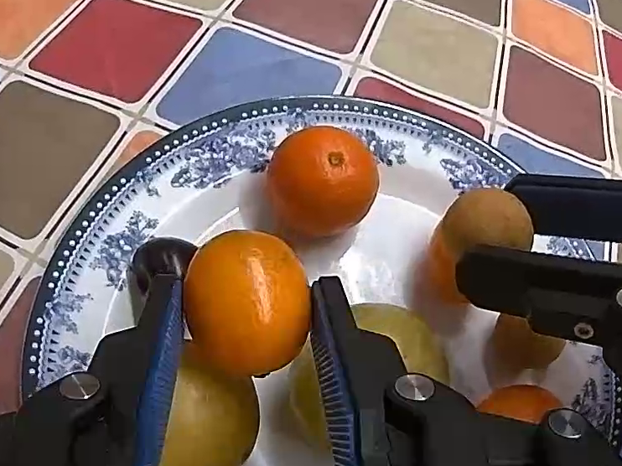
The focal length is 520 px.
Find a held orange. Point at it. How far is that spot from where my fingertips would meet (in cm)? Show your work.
Where the fingertips would meet: at (245, 295), depth ≈ 13.1 cm
Held orange: at (246, 302), depth ≈ 10.7 cm
Forward = object depth - fingertip depth = 10.7 - 13.1 = -2.4 cm
Right of the fingertips ≈ 0.0 cm
Down from the fingertips ≈ -0.5 cm
Distance = sqrt(forward^2 + right^2 + down^2) = sqrt((-2.4)^2 + 0.0^2 + (-0.5)^2) = 2.5 cm
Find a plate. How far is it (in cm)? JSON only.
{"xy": [119, 262], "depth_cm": 17.1}
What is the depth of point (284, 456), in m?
0.142
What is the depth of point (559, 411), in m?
0.065
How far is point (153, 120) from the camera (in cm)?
22.0
